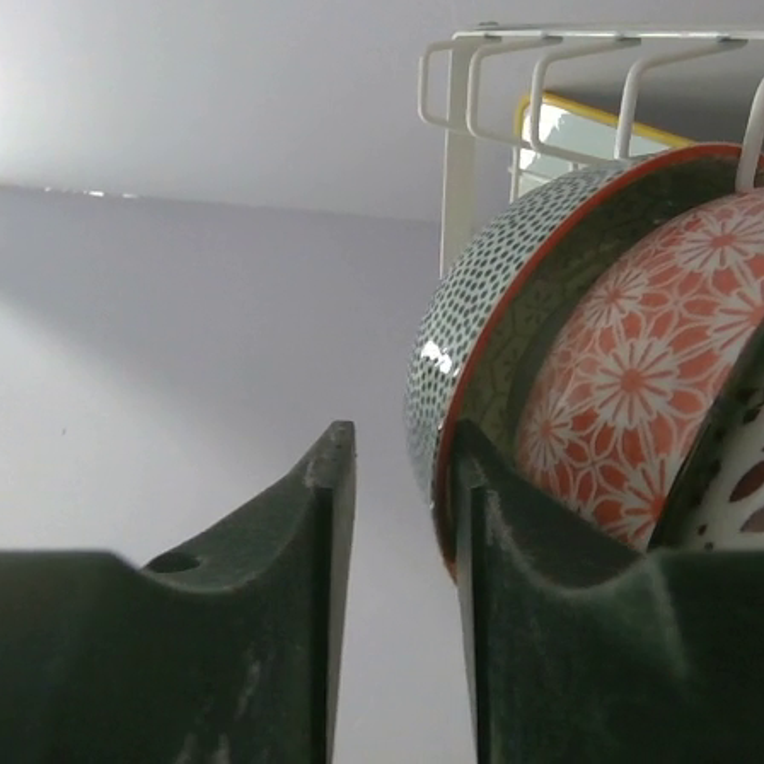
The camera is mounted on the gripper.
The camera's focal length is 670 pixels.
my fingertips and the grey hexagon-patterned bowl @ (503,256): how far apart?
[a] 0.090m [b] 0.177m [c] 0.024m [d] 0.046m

[d]

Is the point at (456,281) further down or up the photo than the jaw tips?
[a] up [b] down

[a]

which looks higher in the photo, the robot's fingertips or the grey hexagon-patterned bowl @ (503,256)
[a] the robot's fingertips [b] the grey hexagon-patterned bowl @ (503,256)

[b]

